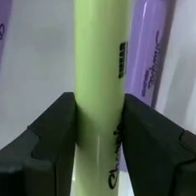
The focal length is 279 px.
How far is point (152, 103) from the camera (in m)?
0.148
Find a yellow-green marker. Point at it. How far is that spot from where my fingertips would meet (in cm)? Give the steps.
Where the fingertips would meet: pixel (102, 108), depth ≈ 11.0 cm
Yellow-green marker: pixel (101, 49), depth ≈ 7.9 cm
Ahead = object depth - fingertip depth = 7.9 - 11.0 = -3.1 cm
Right of the fingertips ≈ -0.3 cm
Down from the fingertips ≈ -2.2 cm
Total distance = √(ahead² + right² + down²) = √((-3.1)² + (-0.3)² + (-2.2)²) = 3.8 cm
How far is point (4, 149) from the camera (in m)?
0.063
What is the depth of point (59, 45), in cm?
15.5
